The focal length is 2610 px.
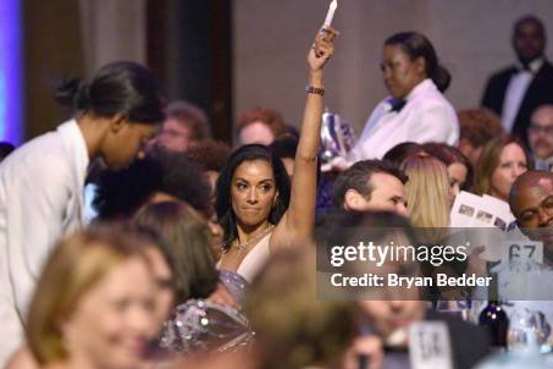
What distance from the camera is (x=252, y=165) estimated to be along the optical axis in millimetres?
11852

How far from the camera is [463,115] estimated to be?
1699 cm

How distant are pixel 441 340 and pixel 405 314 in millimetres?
111

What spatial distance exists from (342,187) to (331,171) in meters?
3.17

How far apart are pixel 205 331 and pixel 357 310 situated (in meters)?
2.78

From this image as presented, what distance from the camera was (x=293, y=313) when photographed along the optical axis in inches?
222

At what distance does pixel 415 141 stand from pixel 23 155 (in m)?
6.08

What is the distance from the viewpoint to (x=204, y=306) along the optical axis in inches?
345

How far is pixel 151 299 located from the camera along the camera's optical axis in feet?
20.9

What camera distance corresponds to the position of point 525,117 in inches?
744

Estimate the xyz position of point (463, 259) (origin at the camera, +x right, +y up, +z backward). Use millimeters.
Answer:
(697, -280, -9741)

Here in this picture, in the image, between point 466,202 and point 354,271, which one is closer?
point 354,271

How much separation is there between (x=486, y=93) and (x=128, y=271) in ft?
44.8

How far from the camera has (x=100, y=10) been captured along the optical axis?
22.9 metres

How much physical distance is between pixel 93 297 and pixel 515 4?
604 inches

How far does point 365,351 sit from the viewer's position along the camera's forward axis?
6.16 m

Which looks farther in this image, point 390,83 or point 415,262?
point 390,83

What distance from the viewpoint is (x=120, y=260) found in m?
6.30

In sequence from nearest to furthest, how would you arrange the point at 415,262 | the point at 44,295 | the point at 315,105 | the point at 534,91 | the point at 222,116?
the point at 44,295 < the point at 415,262 < the point at 315,105 < the point at 534,91 < the point at 222,116

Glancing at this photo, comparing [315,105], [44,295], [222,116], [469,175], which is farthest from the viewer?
[222,116]

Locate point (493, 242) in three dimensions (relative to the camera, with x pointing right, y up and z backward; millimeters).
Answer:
(847, -226, -10173)

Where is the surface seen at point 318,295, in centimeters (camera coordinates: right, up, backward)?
(9, -25, -585)

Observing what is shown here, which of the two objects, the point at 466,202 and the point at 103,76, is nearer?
the point at 103,76
